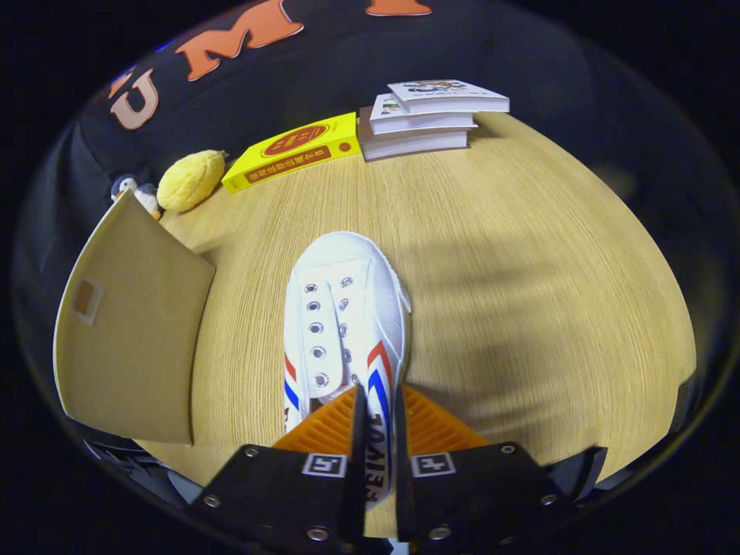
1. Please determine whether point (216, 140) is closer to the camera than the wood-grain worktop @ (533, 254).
Nope.
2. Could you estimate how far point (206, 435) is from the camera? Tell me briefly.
Around 16.4 centimetres.
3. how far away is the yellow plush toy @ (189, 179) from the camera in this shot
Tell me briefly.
Depth: 37.8 centimetres.
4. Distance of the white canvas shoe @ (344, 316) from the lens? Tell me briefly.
The camera is 16.2 centimetres from the white canvas shoe @ (344, 316).
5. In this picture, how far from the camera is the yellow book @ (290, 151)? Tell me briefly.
Maybe 36.0 centimetres.
